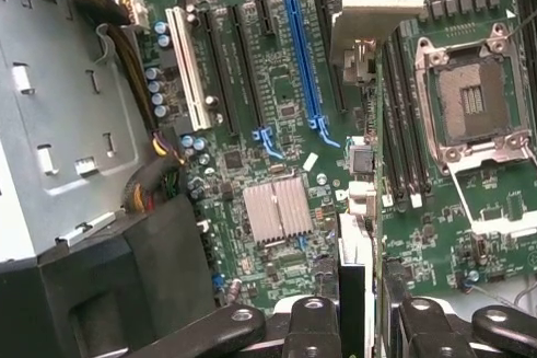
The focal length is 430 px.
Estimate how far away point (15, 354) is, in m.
0.178
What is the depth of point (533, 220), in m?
0.280
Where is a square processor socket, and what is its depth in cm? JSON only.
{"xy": [471, 83], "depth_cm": 31.6}
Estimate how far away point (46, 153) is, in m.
0.201
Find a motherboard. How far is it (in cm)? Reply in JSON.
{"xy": [275, 127], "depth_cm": 31.9}
